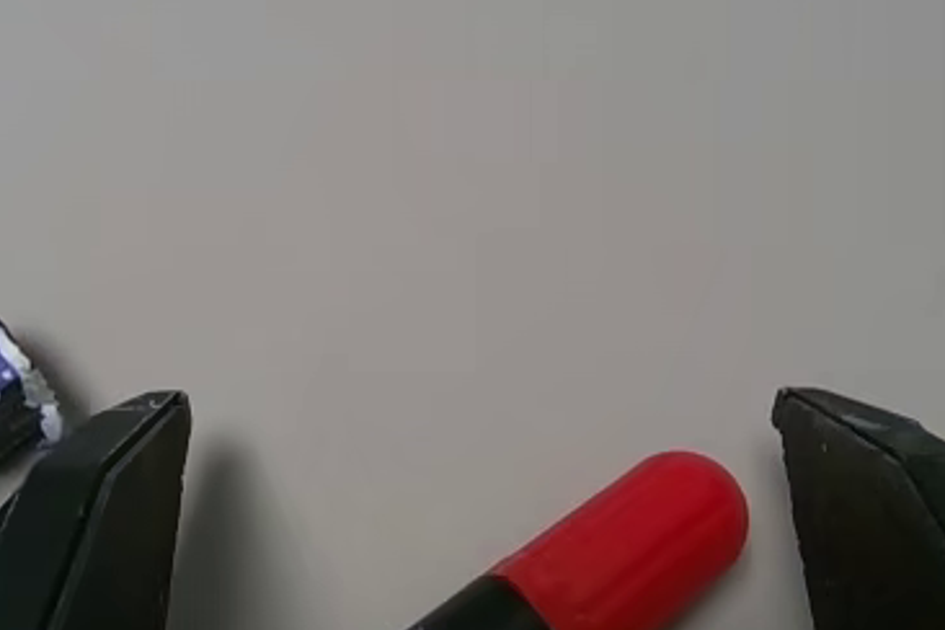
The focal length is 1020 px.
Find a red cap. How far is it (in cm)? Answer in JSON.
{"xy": [654, 538], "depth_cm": 11.9}
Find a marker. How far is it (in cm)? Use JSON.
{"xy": [543, 628], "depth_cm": 11.1}
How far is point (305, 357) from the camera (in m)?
0.14
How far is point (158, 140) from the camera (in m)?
0.15
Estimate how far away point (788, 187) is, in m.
0.16
